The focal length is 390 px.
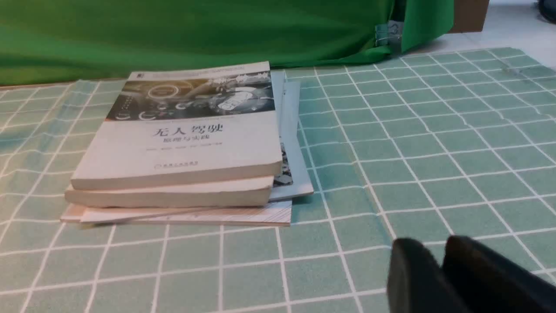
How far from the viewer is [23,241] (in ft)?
1.126

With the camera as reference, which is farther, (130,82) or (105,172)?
(130,82)

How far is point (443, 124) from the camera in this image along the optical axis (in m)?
0.443

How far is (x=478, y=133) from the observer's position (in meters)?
0.421

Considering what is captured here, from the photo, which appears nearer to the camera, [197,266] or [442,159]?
[197,266]

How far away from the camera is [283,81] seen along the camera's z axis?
507 millimetres

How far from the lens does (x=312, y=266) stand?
295 millimetres

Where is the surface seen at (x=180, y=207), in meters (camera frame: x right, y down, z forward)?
(-0.082, 0.043, 0.338)

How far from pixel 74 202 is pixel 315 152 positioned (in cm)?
23.2

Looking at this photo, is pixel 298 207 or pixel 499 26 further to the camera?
pixel 499 26

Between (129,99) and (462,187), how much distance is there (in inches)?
14.17

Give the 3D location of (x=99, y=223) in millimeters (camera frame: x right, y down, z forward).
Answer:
(-156, 58, 351)

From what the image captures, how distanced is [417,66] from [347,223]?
34.6 cm

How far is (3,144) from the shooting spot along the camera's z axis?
0.461 meters

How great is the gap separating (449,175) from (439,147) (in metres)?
0.049

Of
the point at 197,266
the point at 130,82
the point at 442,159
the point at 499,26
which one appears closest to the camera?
the point at 197,266

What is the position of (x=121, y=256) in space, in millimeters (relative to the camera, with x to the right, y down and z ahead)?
(-125, 80, 319)

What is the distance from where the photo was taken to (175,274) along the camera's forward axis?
30.0 cm

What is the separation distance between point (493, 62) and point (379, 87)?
175mm

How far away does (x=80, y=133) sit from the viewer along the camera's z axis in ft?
1.573

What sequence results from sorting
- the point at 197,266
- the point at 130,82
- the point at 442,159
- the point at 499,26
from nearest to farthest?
the point at 197,266 → the point at 442,159 → the point at 130,82 → the point at 499,26

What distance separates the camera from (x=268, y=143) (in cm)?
35.4

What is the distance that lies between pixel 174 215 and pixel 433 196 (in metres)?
0.225
